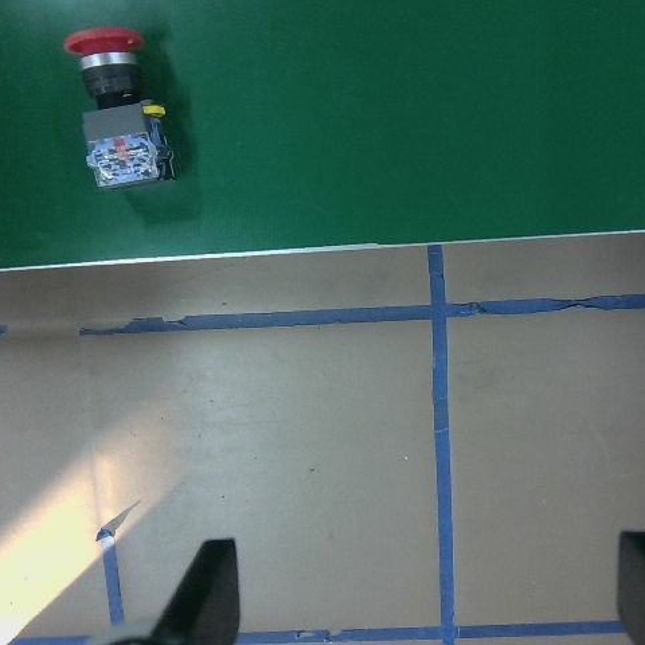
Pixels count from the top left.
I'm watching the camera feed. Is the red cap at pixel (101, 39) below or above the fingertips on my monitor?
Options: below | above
above
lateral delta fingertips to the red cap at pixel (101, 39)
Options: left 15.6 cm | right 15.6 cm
left 15.6 cm
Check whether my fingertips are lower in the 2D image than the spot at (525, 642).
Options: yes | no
no
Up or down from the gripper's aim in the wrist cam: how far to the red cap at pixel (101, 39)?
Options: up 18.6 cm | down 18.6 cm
up 18.6 cm
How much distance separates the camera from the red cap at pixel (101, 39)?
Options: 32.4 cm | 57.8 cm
32.4 cm
